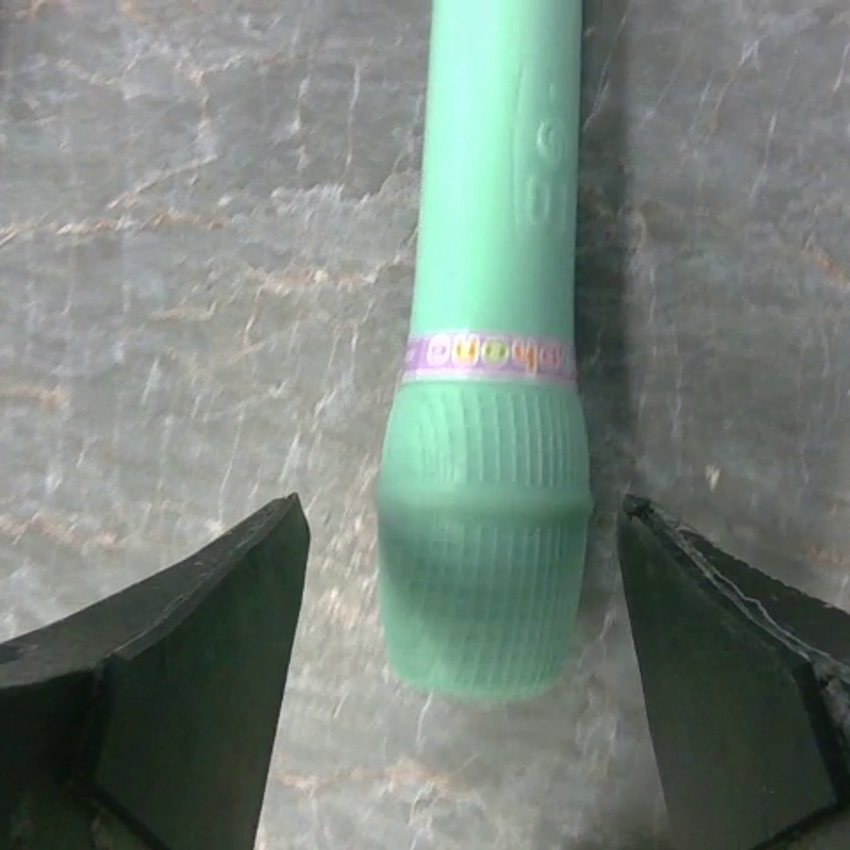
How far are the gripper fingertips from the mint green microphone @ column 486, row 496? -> 11 mm
